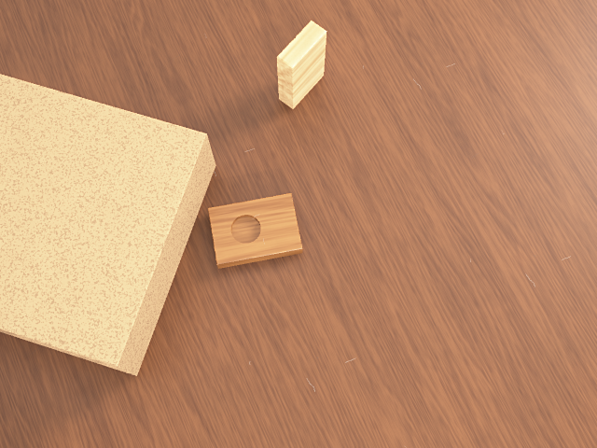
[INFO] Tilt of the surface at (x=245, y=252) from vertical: 90 deg
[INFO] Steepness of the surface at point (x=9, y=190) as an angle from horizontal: 0 deg
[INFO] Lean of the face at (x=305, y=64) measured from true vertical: 0 deg
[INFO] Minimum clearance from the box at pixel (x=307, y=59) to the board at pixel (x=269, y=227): 3 inches
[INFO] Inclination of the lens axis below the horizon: 72 deg
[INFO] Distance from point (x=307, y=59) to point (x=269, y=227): 5 inches
